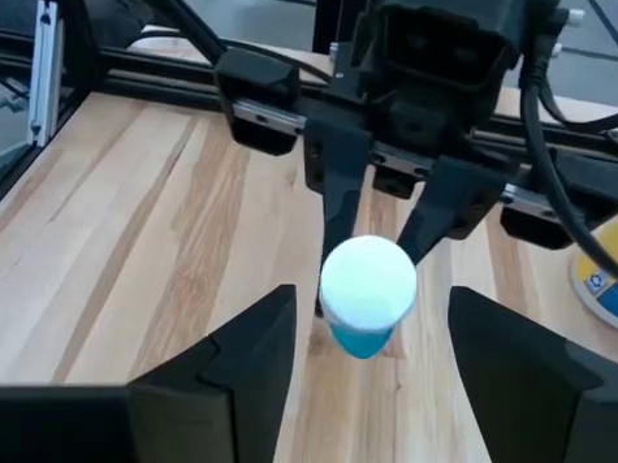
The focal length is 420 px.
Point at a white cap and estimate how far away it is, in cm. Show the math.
Pixel: (367, 284)
Edges: (320, 284), (415, 284)
Span in pixels = 415 - 320 = 95 px
True span ≈ 2.2 cm
Distance = focal length * true span / span in pixels = 420 * 2.2 / 95 = 9.7 cm
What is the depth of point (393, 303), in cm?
9.7
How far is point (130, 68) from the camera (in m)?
0.548
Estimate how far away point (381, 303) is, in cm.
9.7
